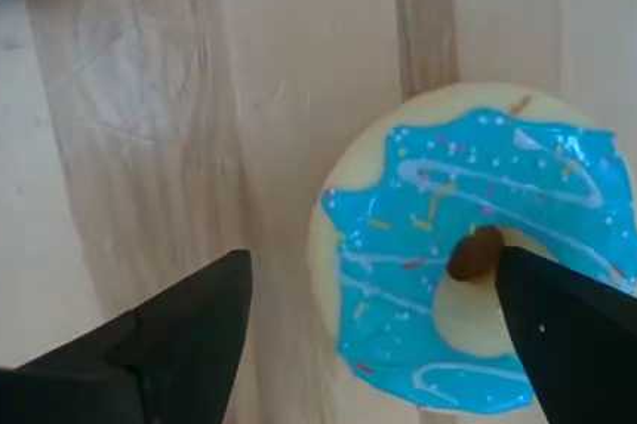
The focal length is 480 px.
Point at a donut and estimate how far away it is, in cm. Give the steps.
Pixel: (400, 233)
Edge pixels: (350, 368), (586, 118)
Apparent size = √((586 - 350)² + (368 - 118)²) = 344 px
Real size ≈ 7.7 cm
Depth = focal length · real size / apparent size = 480 · 7.7 / 344 = 10.7 cm
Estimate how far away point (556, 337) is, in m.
0.083
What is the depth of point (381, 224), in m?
0.103
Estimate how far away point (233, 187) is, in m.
0.127
